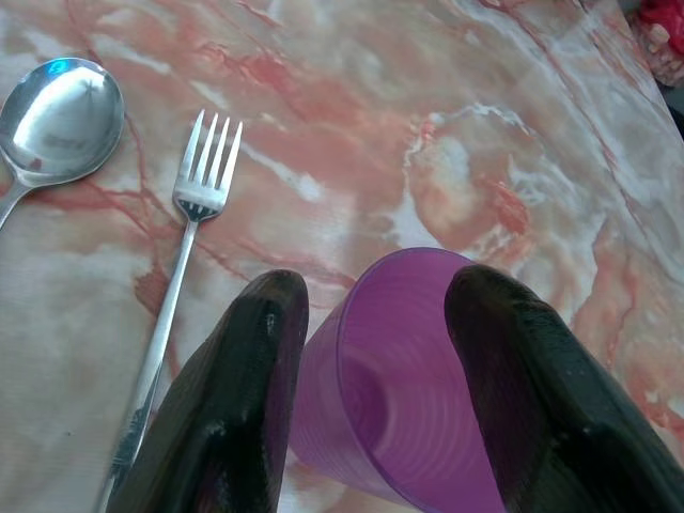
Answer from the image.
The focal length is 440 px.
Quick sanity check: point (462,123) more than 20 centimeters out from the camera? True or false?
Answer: true
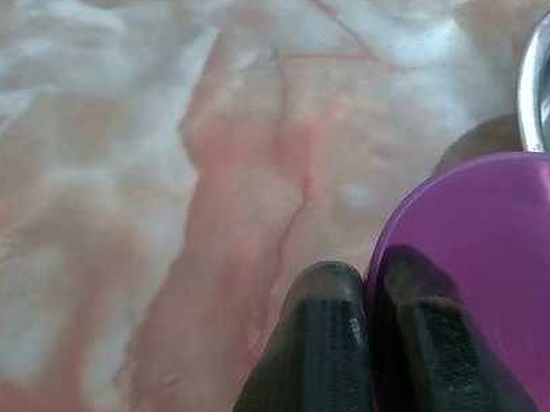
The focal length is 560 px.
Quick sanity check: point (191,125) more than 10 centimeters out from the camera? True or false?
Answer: true
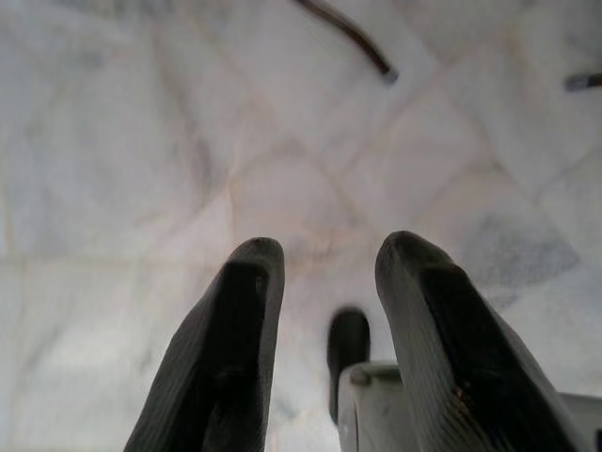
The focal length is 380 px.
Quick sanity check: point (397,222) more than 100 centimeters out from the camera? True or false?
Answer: false
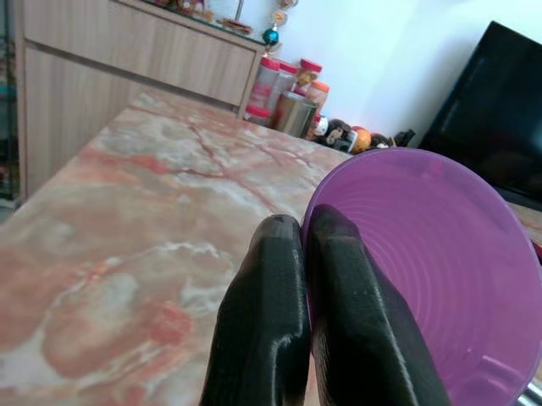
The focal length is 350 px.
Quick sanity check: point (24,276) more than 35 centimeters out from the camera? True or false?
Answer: false
